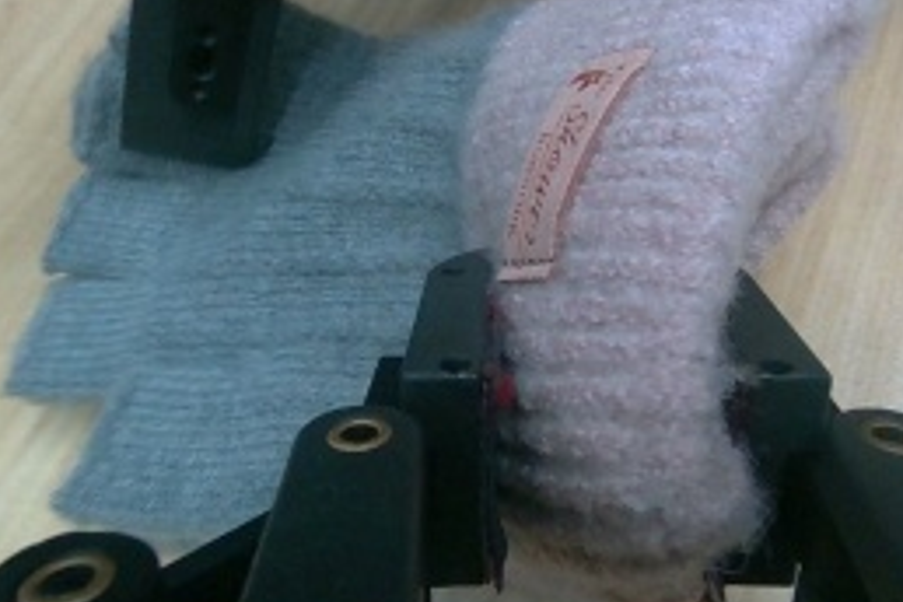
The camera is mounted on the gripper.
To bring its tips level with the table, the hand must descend 2.2 cm.
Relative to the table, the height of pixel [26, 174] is 0.0 cm.
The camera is 12.3 cm above the table.
